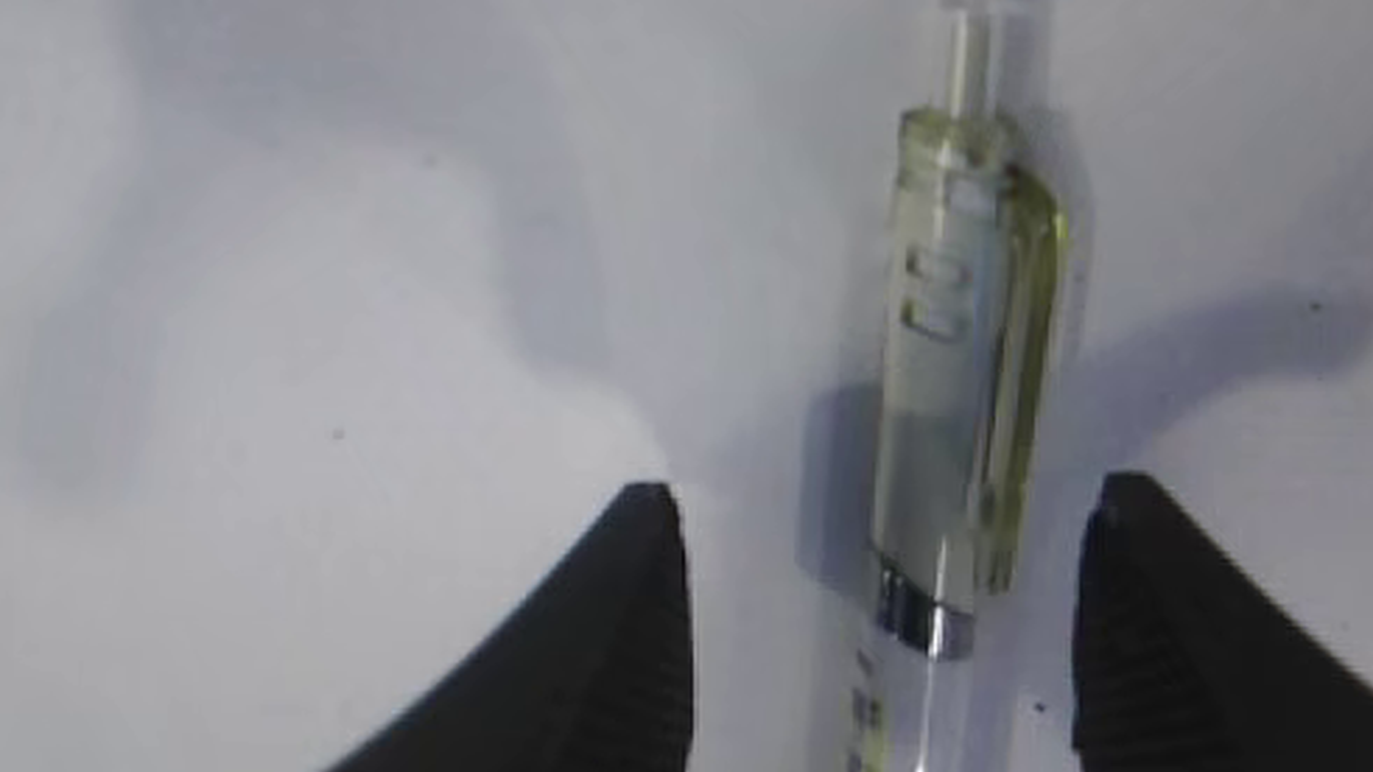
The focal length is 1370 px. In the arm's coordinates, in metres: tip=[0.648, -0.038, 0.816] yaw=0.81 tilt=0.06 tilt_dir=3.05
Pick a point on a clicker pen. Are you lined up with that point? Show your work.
Clicker pen: at (946, 538)
Where the gripper would land: (878, 466)
Gap right in the picture ≈ 0.006 m
Gap up in the picture ≈ -0.008 m
Picture right, in the arm's axes = (cos(yaw), sin(yaw)) = (cos(0.81), sin(0.81)) = (0.689, 0.724)
Picture up, in the arm's axes = (-sin(yaw), cos(yaw)) = (-0.724, 0.689)
Move = gap right × picture right + gap up × picture up = 0.006 × (0.689, 0.724) + (-0.008) × (-0.724, 0.689) = (0.010, -0.001) m
Goal = tip + move = (0.648, -0.038) + (0.010, -0.001) = (0.658, -0.039) m
Distance to move = √(0.010² + (-0.001)²) = 0.010 m
Lined up (within 0.02 m)? 0.010 < 0.02, so yes
